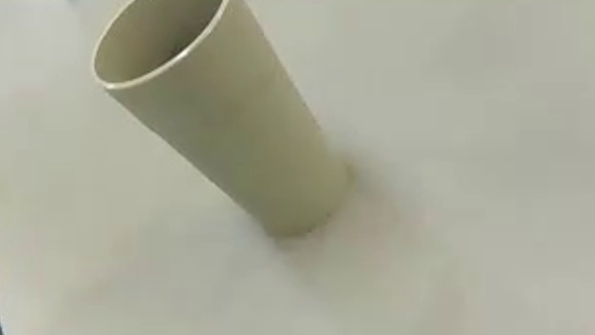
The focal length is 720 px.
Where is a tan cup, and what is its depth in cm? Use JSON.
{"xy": [184, 58], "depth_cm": 31.9}
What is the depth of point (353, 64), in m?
0.51
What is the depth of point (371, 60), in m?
0.51
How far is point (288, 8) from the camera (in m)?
0.59
